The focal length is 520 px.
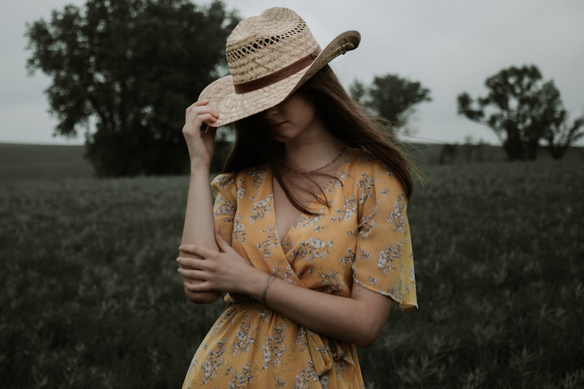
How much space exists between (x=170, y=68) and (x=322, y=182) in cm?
3399

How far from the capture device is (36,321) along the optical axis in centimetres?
478

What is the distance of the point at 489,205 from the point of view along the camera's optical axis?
31.1 ft

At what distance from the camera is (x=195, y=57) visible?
35435 mm

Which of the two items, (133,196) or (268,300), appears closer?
(268,300)

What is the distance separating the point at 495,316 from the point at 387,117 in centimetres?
266

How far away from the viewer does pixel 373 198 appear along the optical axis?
1.97 m

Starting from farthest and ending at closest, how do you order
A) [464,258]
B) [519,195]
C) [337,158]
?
[519,195] → [464,258] → [337,158]

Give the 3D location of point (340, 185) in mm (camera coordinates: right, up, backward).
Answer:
(194, 36, -2072)

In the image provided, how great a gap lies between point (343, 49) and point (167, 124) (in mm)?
33822

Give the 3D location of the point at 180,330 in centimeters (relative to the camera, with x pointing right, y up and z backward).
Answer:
(-100, -122, -468)

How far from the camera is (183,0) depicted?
3621 cm

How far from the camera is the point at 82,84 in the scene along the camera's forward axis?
112 ft

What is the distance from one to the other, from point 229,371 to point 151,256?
533cm

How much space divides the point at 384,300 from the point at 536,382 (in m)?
2.19

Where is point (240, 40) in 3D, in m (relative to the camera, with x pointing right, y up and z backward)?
(-0.20, 0.60, -2.04)

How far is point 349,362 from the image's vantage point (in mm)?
2100

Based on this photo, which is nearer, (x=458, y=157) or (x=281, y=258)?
(x=281, y=258)

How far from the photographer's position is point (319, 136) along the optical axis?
2239 millimetres

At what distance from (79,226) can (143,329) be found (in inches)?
218

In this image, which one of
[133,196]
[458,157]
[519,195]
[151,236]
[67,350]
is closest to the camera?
[67,350]

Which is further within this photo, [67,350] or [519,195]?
[519,195]

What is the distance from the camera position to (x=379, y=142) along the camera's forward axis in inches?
81.2
